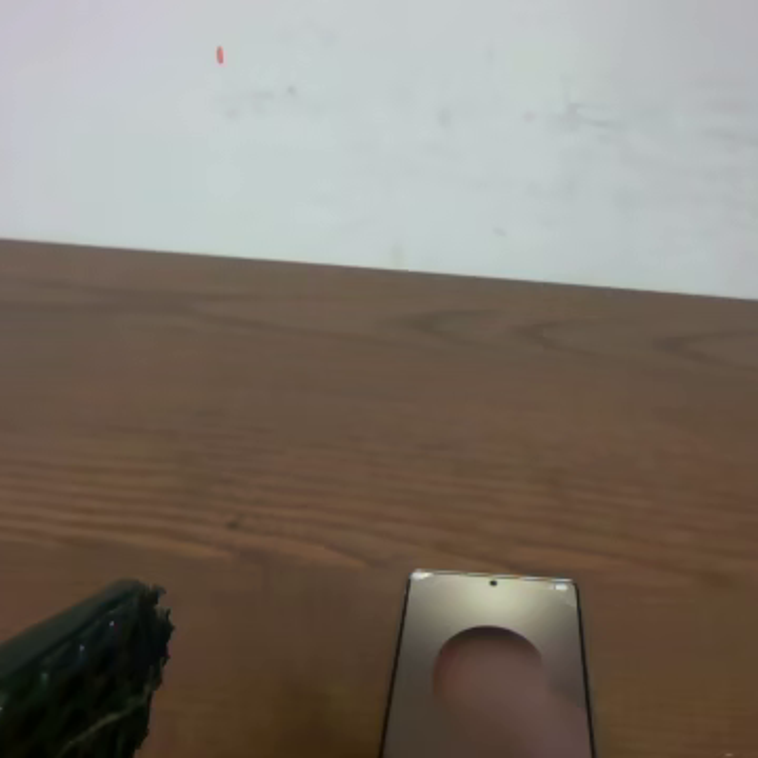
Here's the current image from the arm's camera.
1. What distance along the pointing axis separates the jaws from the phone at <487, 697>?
about 4.6 in
